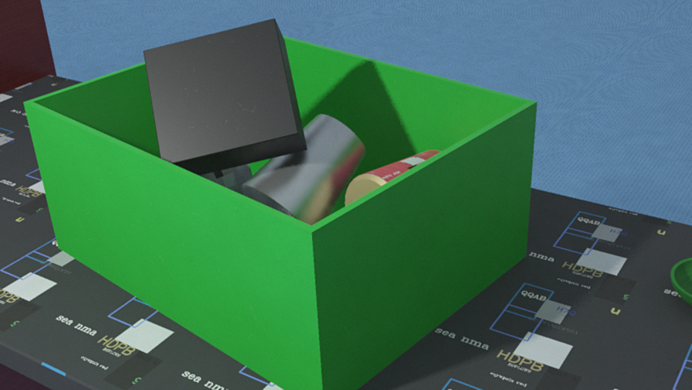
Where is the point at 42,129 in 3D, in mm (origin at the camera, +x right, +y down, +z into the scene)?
(-299, -64, 823)

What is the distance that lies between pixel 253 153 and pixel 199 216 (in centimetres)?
11.9

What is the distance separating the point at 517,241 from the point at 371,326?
222 millimetres

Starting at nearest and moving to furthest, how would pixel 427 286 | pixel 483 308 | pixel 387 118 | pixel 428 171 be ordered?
pixel 428 171
pixel 427 286
pixel 483 308
pixel 387 118

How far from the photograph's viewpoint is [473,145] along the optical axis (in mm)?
716

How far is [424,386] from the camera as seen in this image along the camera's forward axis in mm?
692

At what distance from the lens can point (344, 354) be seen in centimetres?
66.2

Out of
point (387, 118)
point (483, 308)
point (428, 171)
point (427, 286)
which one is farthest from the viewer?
point (387, 118)

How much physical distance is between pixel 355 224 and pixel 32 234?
18.82 inches

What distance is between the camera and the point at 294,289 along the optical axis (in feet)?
2.06

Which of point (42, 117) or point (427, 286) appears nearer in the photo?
point (427, 286)

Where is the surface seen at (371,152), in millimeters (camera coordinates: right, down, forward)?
(29, -48, 947)

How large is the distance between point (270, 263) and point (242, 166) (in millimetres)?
243

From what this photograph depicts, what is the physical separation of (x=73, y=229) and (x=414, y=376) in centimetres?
39.2

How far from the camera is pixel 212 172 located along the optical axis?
0.84 m

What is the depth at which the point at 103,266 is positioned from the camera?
2.782ft

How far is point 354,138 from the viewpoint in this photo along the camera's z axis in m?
0.83

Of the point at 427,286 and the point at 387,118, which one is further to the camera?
the point at 387,118

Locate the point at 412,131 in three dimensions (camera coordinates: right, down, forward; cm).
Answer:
(7.0, -6.8, 89.1)

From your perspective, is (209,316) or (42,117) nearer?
(209,316)

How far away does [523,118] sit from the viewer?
2.514 ft

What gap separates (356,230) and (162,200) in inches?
7.39

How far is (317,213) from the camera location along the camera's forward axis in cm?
80.5
